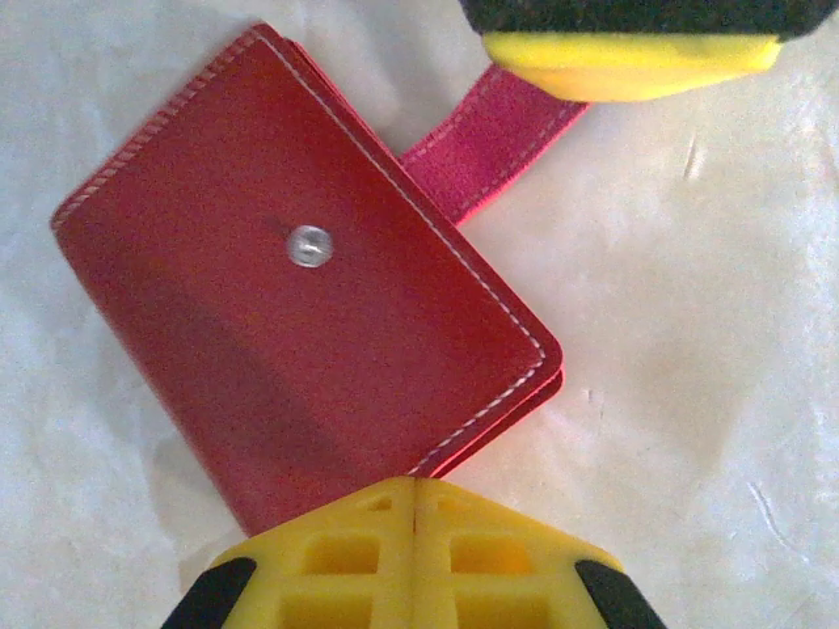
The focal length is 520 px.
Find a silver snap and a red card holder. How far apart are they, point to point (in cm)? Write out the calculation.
Silver snap: at (310, 243), depth ≈ 10.9 cm
Red card holder: at (312, 383), depth ≈ 10.7 cm
Difference across the image ≈ 2.9 cm
Depth difference = 10.9 - 10.7 = 0.2 cm
Total distance = √(difference across the image² + depth difference²) = √(2.9² + 0.2²) = 2.9 cm
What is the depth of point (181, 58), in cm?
13.5
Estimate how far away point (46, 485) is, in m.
0.140
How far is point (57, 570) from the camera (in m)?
0.137
